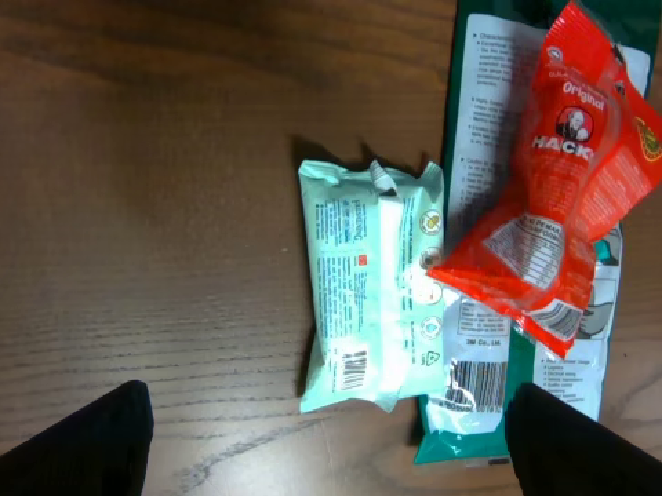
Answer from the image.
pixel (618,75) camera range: 9.3 inches
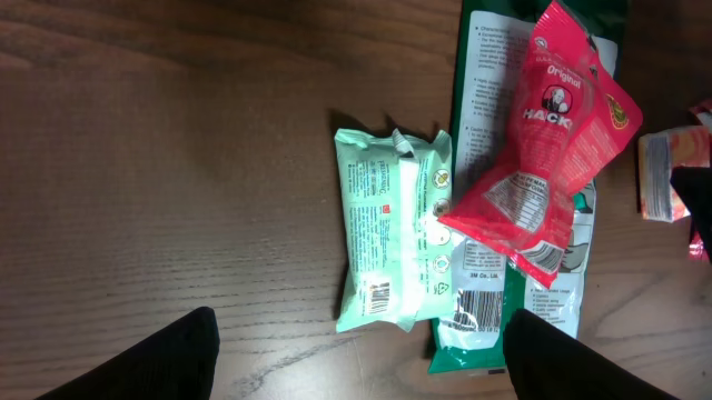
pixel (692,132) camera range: 11.4 inches
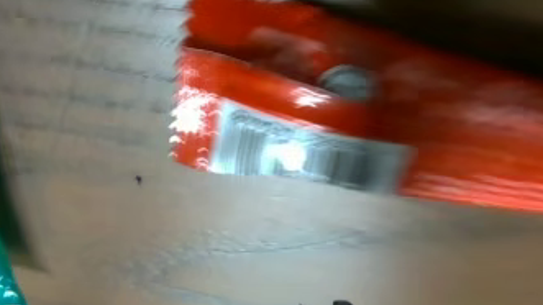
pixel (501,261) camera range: 4.9 inches
